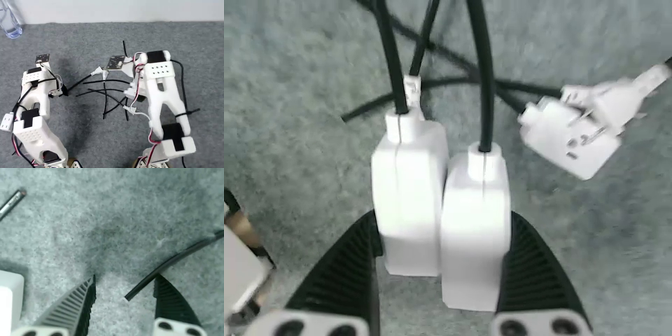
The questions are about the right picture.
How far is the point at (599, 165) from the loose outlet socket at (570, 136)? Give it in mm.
The estimated distance from the loose outlet socket at (570, 136) to the point at (599, 165) is 26 millimetres.
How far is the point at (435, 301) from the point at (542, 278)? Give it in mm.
The estimated distance from the point at (542, 278) to the point at (435, 301) is 191 millimetres.
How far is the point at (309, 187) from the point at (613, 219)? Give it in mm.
The estimated distance from the point at (613, 219) to the point at (309, 187) is 214 millimetres.
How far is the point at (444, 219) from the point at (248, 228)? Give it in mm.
The estimated distance from the point at (248, 228) to the point at (444, 219) is 194 millimetres.
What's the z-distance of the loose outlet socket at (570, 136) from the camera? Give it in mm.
The camera is separated from the loose outlet socket at (570, 136) by 178 millimetres.
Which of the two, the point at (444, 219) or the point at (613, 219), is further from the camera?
Depth comparison of the point at (444, 219) and the point at (613, 219): the farther is the point at (613, 219).
